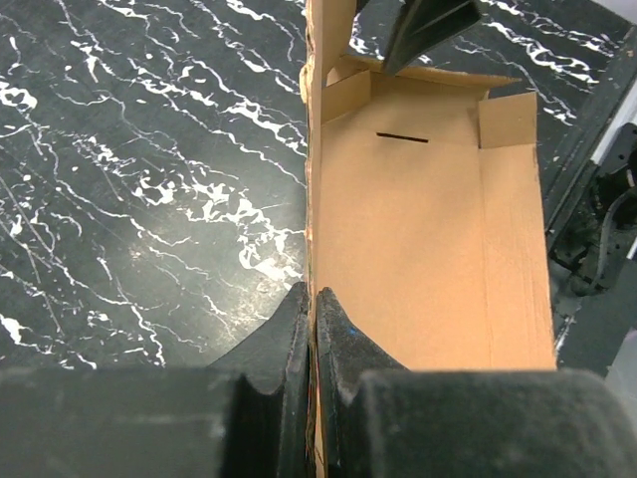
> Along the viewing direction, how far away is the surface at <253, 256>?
Approximately 43.9 cm.
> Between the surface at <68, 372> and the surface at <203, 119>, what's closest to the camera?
The closer one is the surface at <68, 372>.
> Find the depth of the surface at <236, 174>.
That's 46.2 cm.
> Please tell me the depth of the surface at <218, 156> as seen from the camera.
It's about 46.6 cm away.
